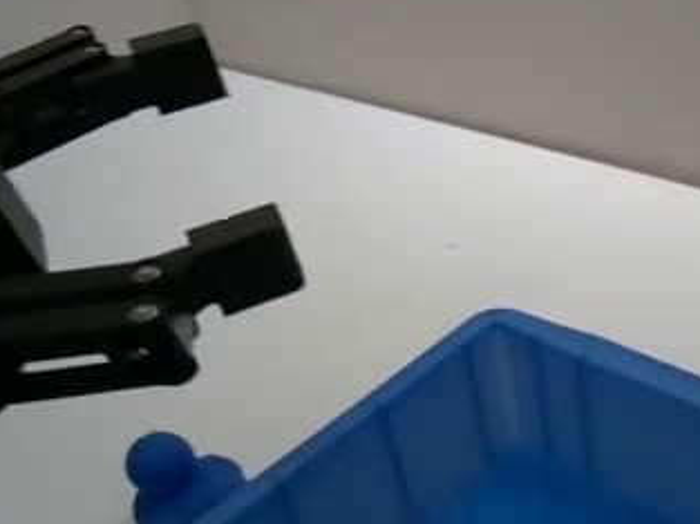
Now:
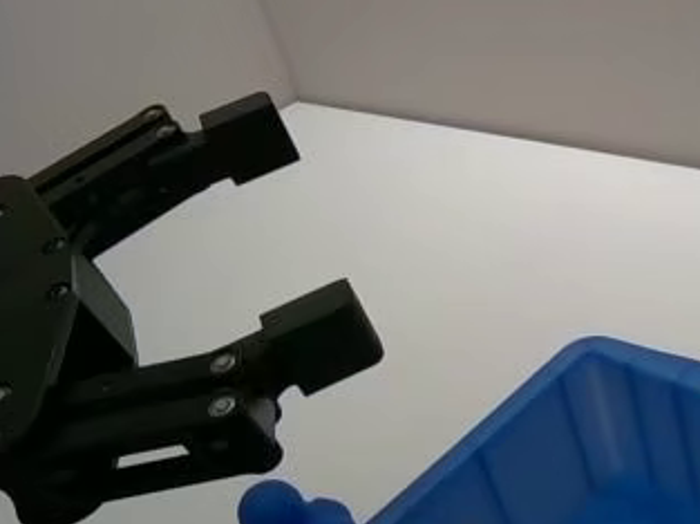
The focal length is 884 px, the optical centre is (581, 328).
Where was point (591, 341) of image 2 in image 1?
[498, 312]
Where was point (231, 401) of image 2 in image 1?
[153, 309]
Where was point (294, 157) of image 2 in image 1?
[221, 94]
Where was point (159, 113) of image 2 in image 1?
[85, 33]
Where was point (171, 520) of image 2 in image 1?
[45, 471]
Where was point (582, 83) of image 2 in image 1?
[500, 70]
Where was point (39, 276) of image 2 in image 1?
out of view
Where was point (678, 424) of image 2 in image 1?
[578, 397]
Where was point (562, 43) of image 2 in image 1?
[484, 28]
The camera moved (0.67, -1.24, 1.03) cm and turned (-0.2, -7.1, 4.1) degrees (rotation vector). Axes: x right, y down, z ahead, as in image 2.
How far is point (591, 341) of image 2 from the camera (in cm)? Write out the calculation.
Same point in image 1: (498, 312)
Lens distortion: small
Corrected for the turn = (498, 312) rotated by (0.2, 7.1, -4.1) degrees = (607, 311)
Parallax in y = 311 − 341 = -30 px
Pixels from centre = 311 − 328 = -17 px
Depth = (focal length × move down − pixels from centre × move ahead) ÷ parallax = (884 × (-1.24) − (-17) × 1.03) ÷ (-30) = (-1096.16 − (-17.51)) ÷ (-30) = -1078.65 ÷ (-30) = 36.0 cm
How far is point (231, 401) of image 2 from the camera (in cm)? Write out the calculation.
Same point in image 1: (153, 309)
Lens distortion: small
Corrected for the turn = (153, 309) rotated by (0.2, 7.1, -4.1) degrees = (281, 332)
Parallax in y = 332 − 401 = -69 px
Pixels from centre = 332 − 328 = 4 px
Depth = (focal length × move down − pixels from centre × move ahead) ÷ parallax = (884 × (-1.24) − 4 × 1.03) ÷ (-69) = (-1096.16 − 4.12) ÷ (-69) = -1100.28 ÷ (-69) = 15.9 cm
